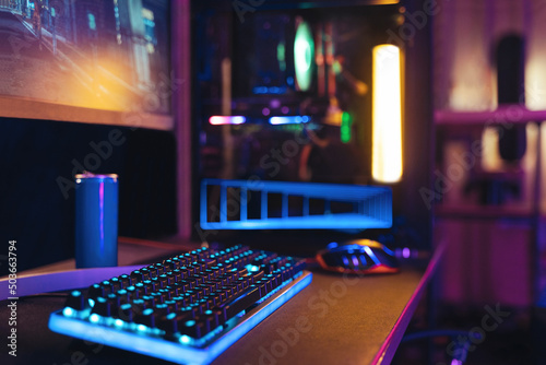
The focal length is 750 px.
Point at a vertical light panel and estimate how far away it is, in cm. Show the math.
Location: (387, 114)
Opposite edges: (387, 45), (387, 181)
Apparent size = 181 − 45 = 136 px
Physical size ≈ 23.3 cm
Depth = focal length × physical size ÷ apparent size = 750 × 23.3 ÷ 136 = 128.5 cm
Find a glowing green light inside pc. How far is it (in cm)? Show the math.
Location: (304, 56)
Opposite edges: (304, 22), (304, 90)
Apparent size = 90 − 22 = 68 px
Physical size ≈ 12.1 cm
Depth = focal length × physical size ÷ apparent size = 750 × 12.1 ÷ 68 = 133.5 cm
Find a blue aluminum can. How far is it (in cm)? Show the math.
Location: (96, 221)
Opposite edges: (96, 175), (96, 267)
Apparent size = 267 − 175 = 92 px
Physical size ≈ 13.4 cm
Depth = focal length × physical size ÷ apparent size = 750 × 13.4 ÷ 92 = 109.2 cm
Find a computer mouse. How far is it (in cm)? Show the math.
Location: (358, 258)
Opposite edges: (317, 256), (396, 260)
Apparent size = √((396 − 317)² + (260 − 256)²) = 79 px
Physical size ≈ 11.8 cm
Depth = focal length × physical size ÷ apparent size = 750 × 11.8 ÷ 79 = 112.0 cm
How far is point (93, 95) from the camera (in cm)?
118.9
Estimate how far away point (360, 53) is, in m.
1.35
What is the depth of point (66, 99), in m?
1.14
